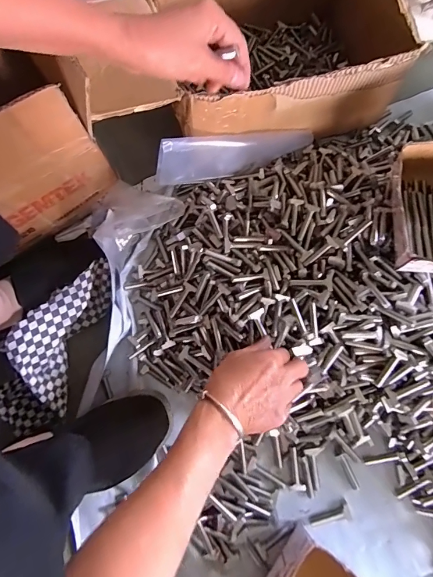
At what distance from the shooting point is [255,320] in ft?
1.648

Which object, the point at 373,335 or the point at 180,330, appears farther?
the point at 180,330

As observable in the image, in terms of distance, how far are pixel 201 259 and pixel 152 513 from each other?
0.965ft

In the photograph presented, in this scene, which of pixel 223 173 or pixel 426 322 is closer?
pixel 426 322

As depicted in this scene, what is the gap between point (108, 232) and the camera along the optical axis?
18.69 inches

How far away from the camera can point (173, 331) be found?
55.2 cm

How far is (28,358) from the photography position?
0.500 metres

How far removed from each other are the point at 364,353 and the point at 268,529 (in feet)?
0.840

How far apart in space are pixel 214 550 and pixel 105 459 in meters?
0.176

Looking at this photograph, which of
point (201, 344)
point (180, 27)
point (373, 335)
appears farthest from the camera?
point (201, 344)

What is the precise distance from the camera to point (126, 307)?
0.566m

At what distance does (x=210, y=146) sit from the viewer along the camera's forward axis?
50.2cm

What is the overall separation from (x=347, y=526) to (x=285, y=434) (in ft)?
0.433

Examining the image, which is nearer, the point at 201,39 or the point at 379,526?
the point at 201,39

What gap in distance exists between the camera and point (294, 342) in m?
0.499

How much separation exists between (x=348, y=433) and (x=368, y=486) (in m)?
0.068

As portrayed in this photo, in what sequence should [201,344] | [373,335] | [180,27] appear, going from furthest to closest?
[201,344], [373,335], [180,27]

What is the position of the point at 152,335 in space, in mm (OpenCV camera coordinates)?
(-97, 63, 578)

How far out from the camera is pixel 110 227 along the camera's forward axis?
47.6 centimetres

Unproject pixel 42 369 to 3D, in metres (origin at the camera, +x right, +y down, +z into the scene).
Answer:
(-0.236, 0.101, 0.527)

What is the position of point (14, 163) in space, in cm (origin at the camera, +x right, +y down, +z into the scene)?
(-24.0, -15.0, 41.2)

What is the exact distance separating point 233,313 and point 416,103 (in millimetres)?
498

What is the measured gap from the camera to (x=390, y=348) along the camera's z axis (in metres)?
0.486
